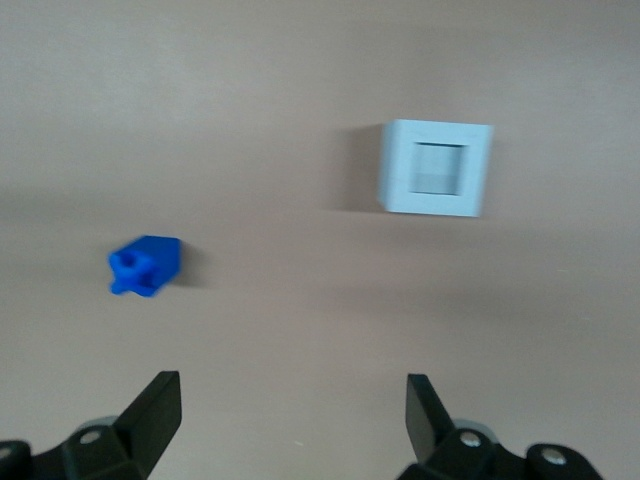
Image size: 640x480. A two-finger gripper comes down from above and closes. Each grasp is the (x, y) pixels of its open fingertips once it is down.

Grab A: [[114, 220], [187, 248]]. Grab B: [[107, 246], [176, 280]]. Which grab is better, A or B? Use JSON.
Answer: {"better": "B", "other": "misses"}

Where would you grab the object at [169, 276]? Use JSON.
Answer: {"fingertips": [[138, 229], [142, 305]]}

